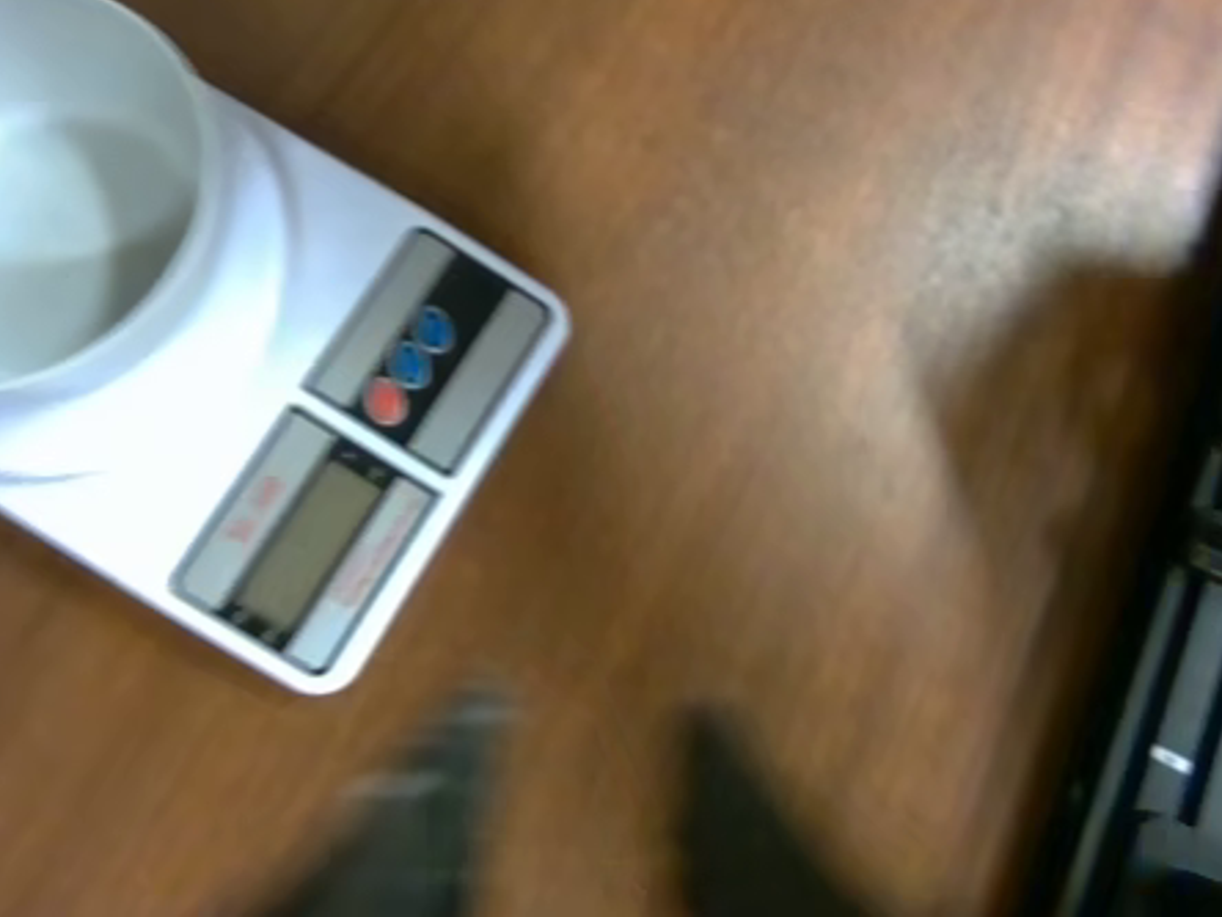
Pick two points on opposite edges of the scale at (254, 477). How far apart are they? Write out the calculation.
True span ≈ 15.3 cm
Edges: (75, 557), (324, 154)
Span in pixels = √((324 - 75)² + (557 - 154)²) = 474 px
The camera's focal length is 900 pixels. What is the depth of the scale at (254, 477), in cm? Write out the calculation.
Distance from the camera = focal length × true span / span in pixels = 900 × 15.3 / 474 = 29.1 cm
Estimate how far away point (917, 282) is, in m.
0.340
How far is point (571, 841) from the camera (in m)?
0.284
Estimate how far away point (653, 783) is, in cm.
29.0
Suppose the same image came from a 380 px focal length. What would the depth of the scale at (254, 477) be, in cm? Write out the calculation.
Distance from the camera = focal length × true span / span in pixels = 380 × 15.3 / 474 = 12.3 cm
